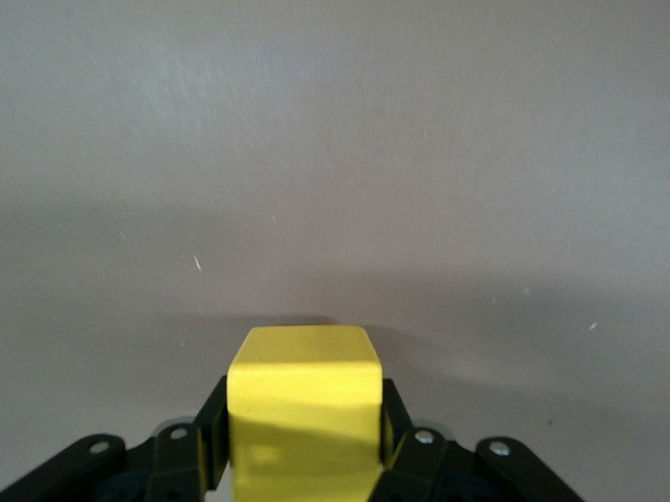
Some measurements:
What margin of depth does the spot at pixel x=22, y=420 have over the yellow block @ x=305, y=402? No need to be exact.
Approx. 3 inches
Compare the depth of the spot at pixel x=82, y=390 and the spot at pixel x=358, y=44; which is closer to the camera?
The spot at pixel x=358, y=44
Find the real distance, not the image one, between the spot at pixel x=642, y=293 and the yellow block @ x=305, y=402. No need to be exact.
Approx. 7 inches
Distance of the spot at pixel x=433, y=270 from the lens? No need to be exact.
Approx. 8 inches
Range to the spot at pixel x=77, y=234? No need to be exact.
Approx. 8 inches
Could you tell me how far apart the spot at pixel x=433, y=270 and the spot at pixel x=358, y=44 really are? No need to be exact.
Approx. 4 inches
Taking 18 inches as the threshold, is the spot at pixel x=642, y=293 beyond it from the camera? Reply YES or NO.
NO
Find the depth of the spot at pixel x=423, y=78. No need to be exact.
Approx. 7 inches
